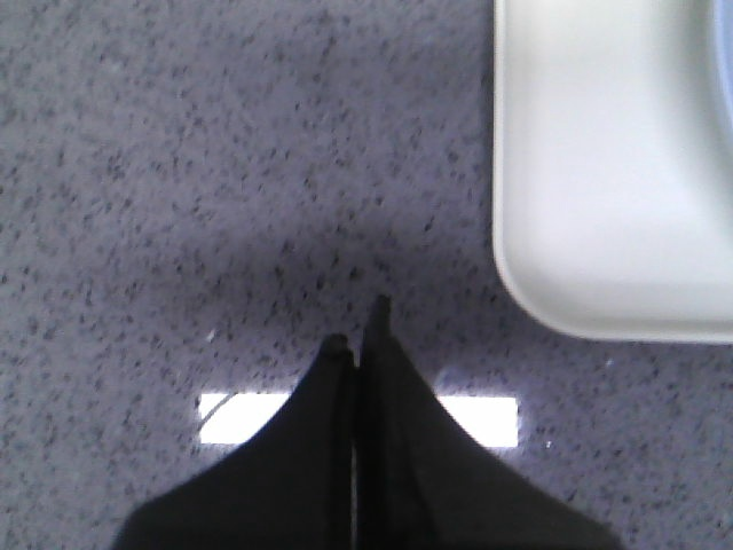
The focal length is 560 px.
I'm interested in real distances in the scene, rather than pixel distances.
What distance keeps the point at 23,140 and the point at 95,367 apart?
90 millimetres

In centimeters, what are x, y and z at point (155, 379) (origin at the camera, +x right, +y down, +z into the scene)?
(-7.8, 4.8, 20.8)

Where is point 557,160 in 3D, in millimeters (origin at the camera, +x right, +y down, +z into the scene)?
(69, -32, 204)

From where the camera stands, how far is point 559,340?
0.656 feet

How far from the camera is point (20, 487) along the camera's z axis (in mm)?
208

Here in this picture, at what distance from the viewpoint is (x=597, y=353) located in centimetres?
19.9

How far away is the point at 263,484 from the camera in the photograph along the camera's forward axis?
0.213 feet

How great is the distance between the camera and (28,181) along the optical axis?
21.4 cm

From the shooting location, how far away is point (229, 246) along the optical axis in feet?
0.687

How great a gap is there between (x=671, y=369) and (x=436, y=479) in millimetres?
163

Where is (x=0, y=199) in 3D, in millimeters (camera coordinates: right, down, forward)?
(-139, -19, 214)

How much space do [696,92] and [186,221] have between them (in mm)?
192

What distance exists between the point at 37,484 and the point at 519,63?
23.5 centimetres

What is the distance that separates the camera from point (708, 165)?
0.201 metres

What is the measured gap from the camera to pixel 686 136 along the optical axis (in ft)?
0.664

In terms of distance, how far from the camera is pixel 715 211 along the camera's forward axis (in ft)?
0.653

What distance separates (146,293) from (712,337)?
0.200 metres

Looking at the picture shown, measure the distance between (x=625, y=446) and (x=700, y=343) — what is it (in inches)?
1.75
